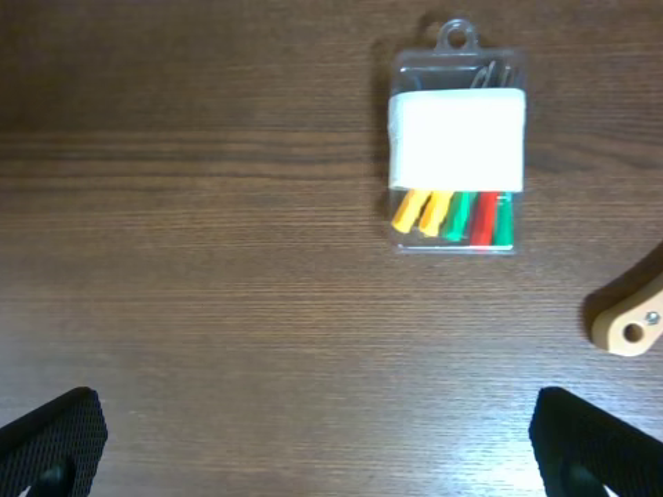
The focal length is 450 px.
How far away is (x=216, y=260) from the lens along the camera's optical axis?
272mm

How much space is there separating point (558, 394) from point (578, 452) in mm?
11

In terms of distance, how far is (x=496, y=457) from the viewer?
0.894 ft

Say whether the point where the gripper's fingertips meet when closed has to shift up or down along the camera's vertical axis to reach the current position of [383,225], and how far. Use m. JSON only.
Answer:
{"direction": "up", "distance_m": 0.048}

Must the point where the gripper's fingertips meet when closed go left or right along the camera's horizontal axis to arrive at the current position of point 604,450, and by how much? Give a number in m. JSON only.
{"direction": "right", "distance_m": 0.048}

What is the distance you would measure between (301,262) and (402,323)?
0.07m

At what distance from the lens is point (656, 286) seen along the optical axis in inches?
10.21

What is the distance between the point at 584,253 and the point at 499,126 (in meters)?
0.10

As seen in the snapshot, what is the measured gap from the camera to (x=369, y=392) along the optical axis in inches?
10.73

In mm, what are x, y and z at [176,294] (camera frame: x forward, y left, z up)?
(273, 96, -29)

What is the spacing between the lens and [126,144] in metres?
0.27

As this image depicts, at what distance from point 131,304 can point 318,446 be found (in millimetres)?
145

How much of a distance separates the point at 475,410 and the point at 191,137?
0.783 feet

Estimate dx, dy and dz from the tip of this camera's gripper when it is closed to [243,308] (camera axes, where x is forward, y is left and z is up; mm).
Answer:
(177, 49, -2)

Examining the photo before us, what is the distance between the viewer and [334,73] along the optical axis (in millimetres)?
268

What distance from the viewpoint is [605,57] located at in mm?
266

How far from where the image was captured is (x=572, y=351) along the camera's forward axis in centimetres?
27.0

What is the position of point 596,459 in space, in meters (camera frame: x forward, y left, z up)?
(0.075, -0.043, -0.035)

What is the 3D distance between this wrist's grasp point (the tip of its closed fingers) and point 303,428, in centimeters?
19.5

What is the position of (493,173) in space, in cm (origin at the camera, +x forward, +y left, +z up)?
(24.0, -8.5, 4.0)

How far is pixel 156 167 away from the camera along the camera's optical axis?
0.889ft

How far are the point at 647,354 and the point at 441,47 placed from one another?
0.21 m
